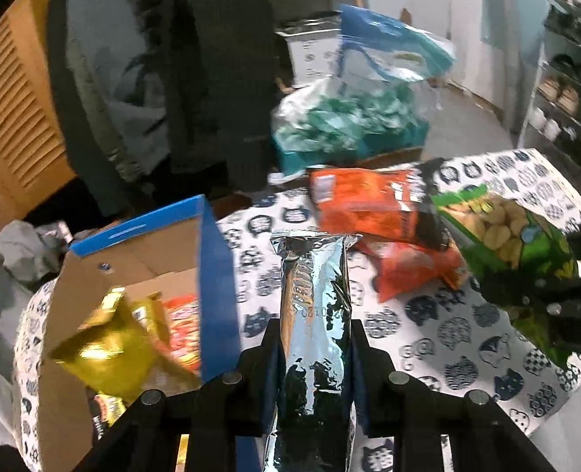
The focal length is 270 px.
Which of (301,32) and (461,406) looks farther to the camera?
(301,32)

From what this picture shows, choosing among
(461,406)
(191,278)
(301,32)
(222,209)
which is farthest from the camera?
(222,209)

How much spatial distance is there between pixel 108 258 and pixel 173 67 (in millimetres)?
396

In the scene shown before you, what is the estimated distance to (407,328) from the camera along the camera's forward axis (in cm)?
25.6

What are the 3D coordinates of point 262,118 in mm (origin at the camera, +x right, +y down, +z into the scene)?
(-52, -210, 450)

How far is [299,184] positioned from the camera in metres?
0.53

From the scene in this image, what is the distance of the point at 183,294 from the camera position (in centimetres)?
33.3

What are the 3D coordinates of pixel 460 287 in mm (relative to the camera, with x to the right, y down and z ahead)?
(205, 60, 275)

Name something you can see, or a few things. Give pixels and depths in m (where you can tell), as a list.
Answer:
- gold pack (107, 348)
- long silver foil snack pack (314, 339): 0.095 m
- blue cardboard box (213, 277): 0.247 m
- orange pack (184, 330): 0.249 m

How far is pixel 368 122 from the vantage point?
1.542ft

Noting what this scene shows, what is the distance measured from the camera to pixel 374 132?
0.47 m

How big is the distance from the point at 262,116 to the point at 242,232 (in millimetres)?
225

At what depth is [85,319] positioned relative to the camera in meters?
0.28

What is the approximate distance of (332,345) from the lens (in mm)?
93

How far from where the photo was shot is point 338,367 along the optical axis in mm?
88

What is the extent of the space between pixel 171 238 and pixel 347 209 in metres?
0.21

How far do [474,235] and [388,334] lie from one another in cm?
16.9

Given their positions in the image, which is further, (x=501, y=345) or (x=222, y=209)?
(x=222, y=209)
